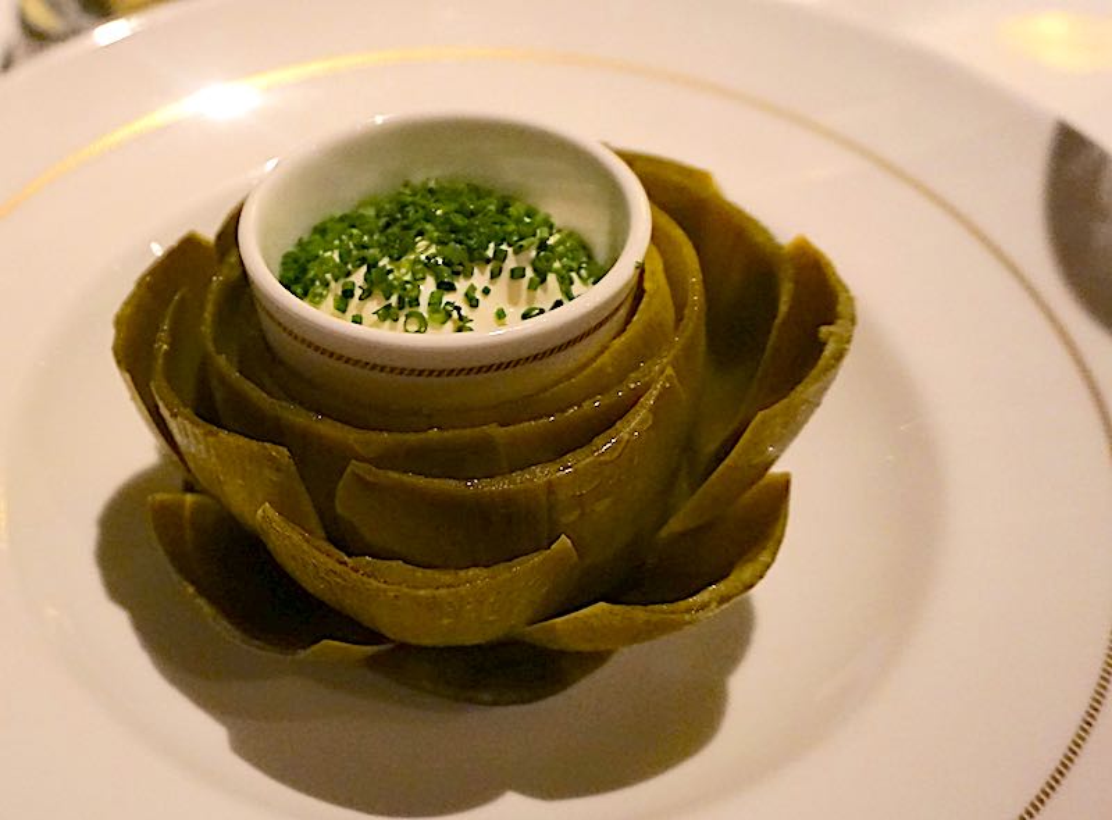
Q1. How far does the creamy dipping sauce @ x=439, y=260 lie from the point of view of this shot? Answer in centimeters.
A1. Estimated at 30.8 cm.

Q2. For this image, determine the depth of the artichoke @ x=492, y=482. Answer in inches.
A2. Looks like 11.0 in.

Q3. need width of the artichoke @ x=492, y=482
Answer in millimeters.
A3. It's about 107 mm across.

